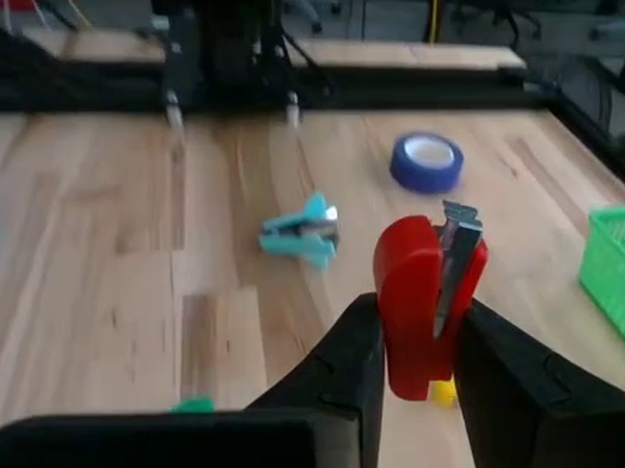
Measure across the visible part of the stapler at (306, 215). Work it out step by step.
Real size ≈ 4.7 cm
Edge pixels: (294, 254), (313, 194)
Size in the image = √((313 − 294)² + (254 − 194)²) = 63 px
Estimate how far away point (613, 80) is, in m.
3.147
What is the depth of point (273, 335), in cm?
26.8
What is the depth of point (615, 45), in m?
3.682
